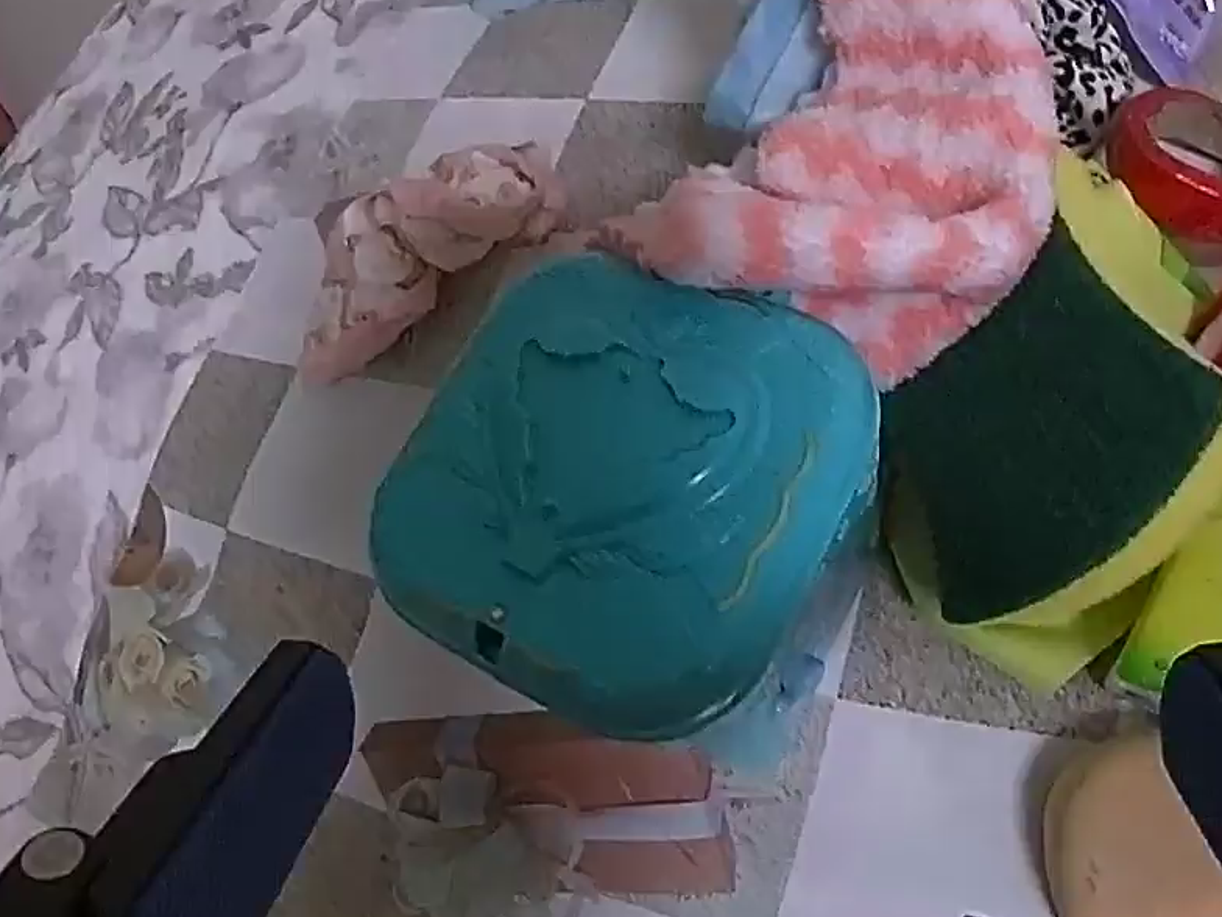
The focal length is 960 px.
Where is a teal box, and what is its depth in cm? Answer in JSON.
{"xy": [628, 504], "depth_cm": 15.3}
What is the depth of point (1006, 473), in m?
0.187
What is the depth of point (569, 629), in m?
0.146
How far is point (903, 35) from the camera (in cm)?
19.9
